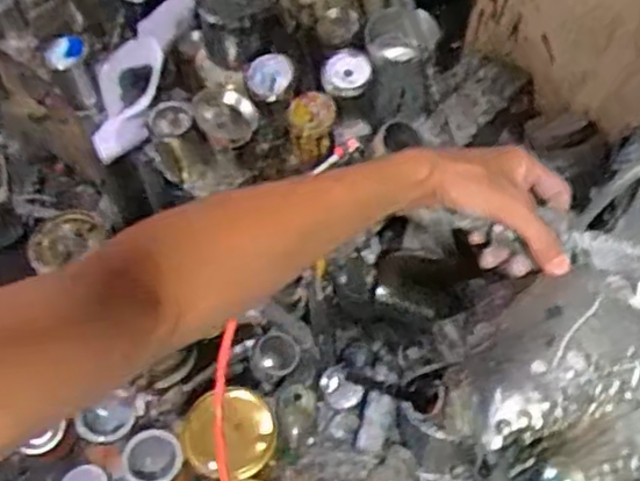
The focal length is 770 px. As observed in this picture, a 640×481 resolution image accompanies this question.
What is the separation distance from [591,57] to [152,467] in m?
1.044

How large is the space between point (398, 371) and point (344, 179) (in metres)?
0.929

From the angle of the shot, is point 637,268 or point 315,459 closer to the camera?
point 637,268

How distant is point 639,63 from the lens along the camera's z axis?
1124 millimetres

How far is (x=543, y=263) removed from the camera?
0.570m

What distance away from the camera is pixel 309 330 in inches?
58.61

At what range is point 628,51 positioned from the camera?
1117 millimetres

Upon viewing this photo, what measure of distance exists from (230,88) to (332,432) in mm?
699

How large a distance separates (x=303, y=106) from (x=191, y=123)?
17.0 centimetres

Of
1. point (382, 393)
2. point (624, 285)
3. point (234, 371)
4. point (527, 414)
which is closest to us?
point (527, 414)

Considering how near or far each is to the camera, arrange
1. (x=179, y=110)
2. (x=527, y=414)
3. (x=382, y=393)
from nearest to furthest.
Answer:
(x=527, y=414)
(x=179, y=110)
(x=382, y=393)

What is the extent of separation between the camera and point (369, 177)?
55.5 centimetres

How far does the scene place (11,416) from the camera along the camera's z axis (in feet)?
1.038

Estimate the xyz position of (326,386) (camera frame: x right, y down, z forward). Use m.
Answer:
(0.014, 0.289, 1.509)

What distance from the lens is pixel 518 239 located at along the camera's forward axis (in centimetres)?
58.8

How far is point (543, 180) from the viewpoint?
626 mm

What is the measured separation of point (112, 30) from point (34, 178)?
25.78 inches

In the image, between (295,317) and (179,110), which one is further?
(295,317)

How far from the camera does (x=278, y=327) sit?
4.989 ft

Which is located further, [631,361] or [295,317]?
[295,317]

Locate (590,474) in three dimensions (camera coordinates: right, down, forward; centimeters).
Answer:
(20.0, 17.3, 56.4)

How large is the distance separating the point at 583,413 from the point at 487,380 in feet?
0.252

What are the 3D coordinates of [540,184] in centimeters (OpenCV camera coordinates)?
(18.0, -4.6, 62.7)
